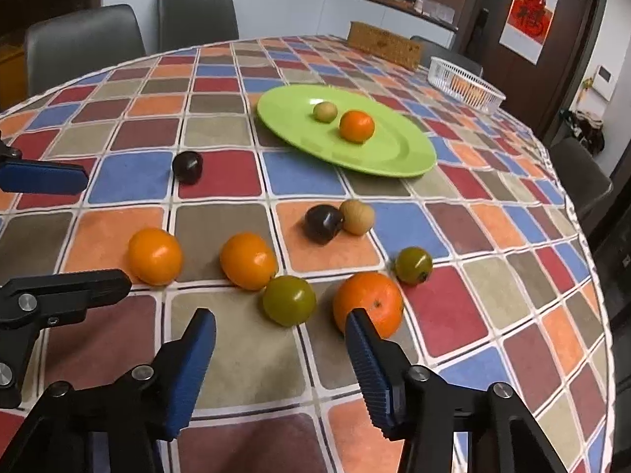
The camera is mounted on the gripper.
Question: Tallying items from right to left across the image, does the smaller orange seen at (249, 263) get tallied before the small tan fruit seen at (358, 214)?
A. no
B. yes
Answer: A. no

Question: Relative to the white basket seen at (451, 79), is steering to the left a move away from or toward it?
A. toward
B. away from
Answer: B. away from

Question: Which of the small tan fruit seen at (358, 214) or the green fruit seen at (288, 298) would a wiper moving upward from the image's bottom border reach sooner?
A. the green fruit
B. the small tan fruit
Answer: A. the green fruit

